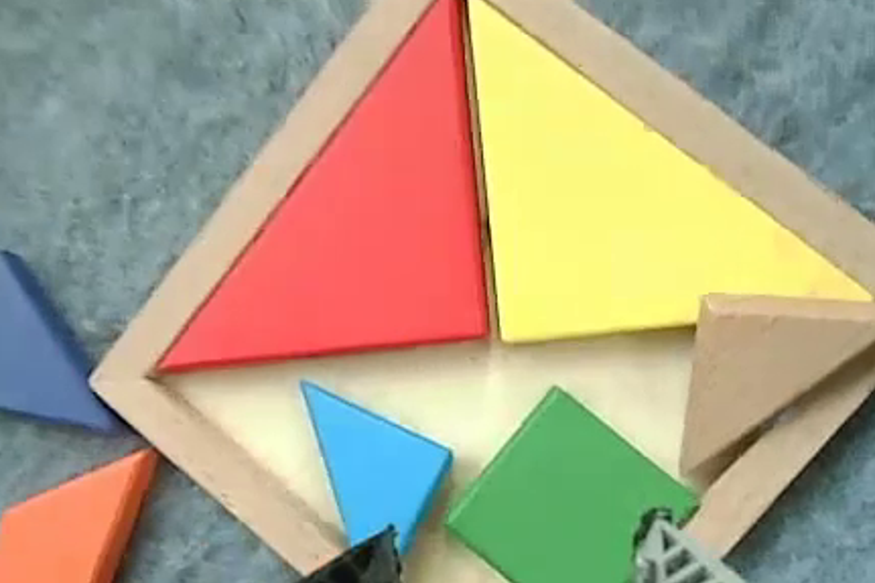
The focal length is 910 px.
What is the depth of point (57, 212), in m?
0.199
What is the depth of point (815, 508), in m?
0.175
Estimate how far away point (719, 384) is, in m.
0.167
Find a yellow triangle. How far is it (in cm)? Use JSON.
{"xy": [614, 230], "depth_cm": 17.0}
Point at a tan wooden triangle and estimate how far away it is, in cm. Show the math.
Position in the image: (766, 348)
Edge pixels: (724, 296), (798, 397)
Size in pixels = √((798 − 724)² + (397 − 296)²) = 125 px
Actual size ≈ 2.3 cm
Depth = focal length × actual size / size in pixels = 910 × 2.3 / 125 = 16.7 cm
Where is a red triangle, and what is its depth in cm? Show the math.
Position in the image: (364, 261)
Edge pixels: (303, 176), (489, 318)
Size in pixels = √((489 − 303)² + (318 − 176)²) = 234 px
Actual size ≈ 4.6 cm
Depth = focal length × actual size / size in pixels = 910 × 4.6 / 234 = 17.9 cm
